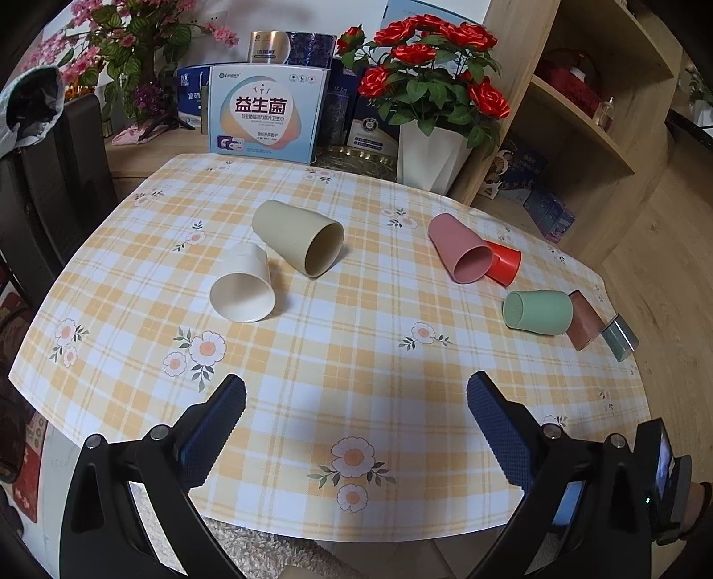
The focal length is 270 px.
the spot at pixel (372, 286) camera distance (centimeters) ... 34.6
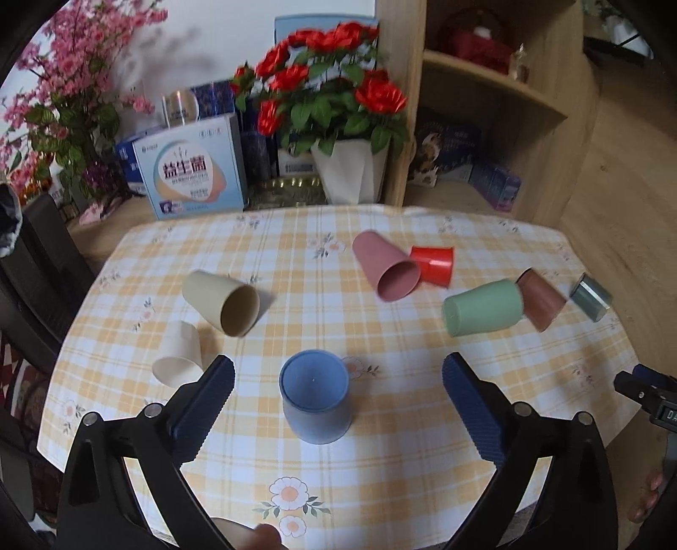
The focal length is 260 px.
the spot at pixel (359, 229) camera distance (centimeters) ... 49.5
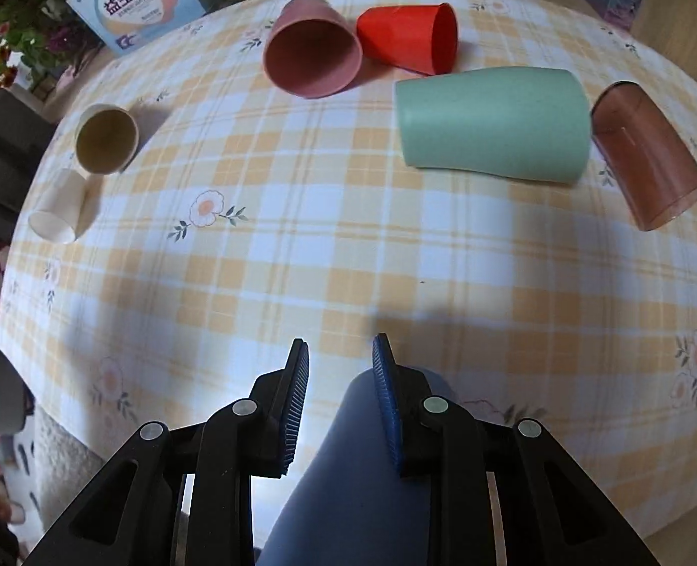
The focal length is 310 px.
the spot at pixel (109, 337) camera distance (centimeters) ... 19.9
